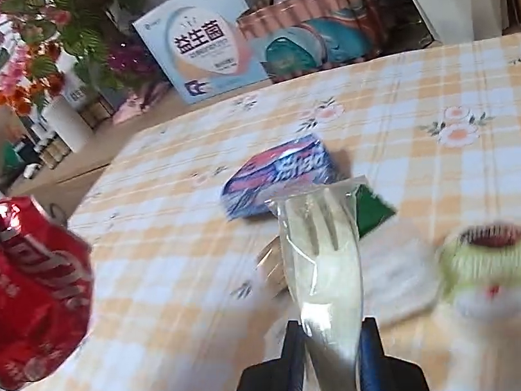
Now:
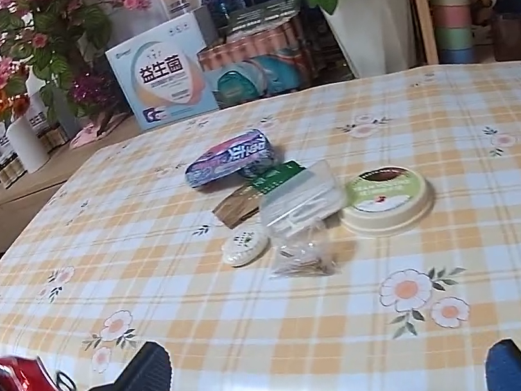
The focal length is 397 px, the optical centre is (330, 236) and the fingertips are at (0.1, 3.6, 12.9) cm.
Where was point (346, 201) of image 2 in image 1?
[441, 287]
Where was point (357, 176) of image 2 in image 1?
[456, 232]
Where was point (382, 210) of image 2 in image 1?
[496, 315]
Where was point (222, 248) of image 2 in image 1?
[268, 333]
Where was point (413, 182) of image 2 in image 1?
out of view
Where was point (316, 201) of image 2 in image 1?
[396, 280]
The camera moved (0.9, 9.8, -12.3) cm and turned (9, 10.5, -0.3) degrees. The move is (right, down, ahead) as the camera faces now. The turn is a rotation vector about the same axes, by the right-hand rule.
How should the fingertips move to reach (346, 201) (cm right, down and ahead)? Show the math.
Match in image 1: (441, 287)
Lens distortion: small
Without the rotation = (441, 287) rotated by (-9, -10.5, 0.3) degrees = (367, 350)
Shift in y = 350 - 201 = 149 px
Pixels from centre = 350 - 236 = 114 px
Depth = (focal length * move down - pixels from centre * move ahead) / shift = (397 * 9.8 - 114 * (-12.3)) / 149 = (3890.6 - (-1402.2)) / 149 = 5292.8 / 149 = 35.5 cm
Right of the camera = (x - centre x) * depth / focal length = (346 - 330) * 35.5 / 397 = 1.4 cm
Down from the camera = (y - centre y) * depth / focal length = (201 - 236) * 35.5 / 397 = -3.1 cm
Offset = (right, down, depth) - fingertips = (1.4, -3.1, 35.5) - (0.1, 3.6, 12.9) = (1.3, -6.7, 22.6) cm
Would the fingertips close on that exact spot? no
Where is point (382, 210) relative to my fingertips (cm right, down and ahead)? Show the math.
Match in image 1: (496, 315)
Lens distortion: large, but it mostly cancels out here
Without the rotation = (496, 315) rotated by (-9, -10.5, 0.3) degrees = (420, 377)
Shift in y = 377 - 210 = 167 px
Pixels from centre = 377 - 236 = 141 px
Depth = (focal length * move down - pixels from centre * move ahead) / shift = (397 * 9.8 - 141 * (-12.3)) / 167 = (3890.6 - (-1734.3)) / 167 = 5624.9 / 167 = 33.7 cm
Right of the camera = (x - centre x) * depth / focal length = (382 - 330) * 33.7 / 397 = 4.4 cm
Down from the camera = (y - centre y) * depth / focal length = (210 - 236) * 33.7 / 397 = -2.2 cm
Offset = (right, down, depth) - fingertips = (4.4, -2.2, 33.7) - (0.1, 3.6, 12.9) = (4.3, -5.8, 20.8) cm
Would the fingertips close on that exact spot? no
